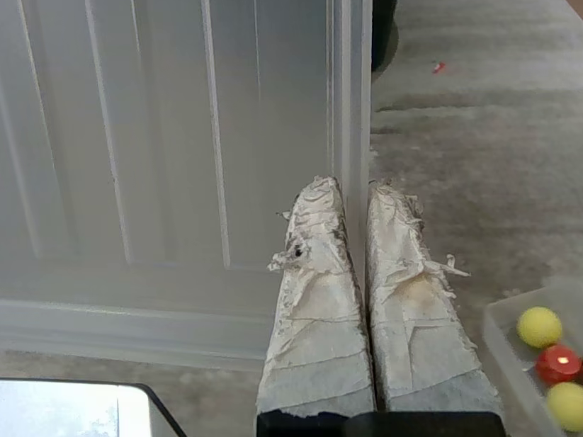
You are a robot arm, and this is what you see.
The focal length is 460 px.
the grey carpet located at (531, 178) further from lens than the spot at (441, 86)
No.
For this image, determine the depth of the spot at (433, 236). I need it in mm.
About 893 mm.
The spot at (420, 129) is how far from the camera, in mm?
About 1124 mm.
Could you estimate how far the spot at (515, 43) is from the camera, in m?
About 1.369 m.
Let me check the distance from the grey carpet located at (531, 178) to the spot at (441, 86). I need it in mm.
About 393 mm.
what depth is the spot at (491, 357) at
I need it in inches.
About 28.4 in.
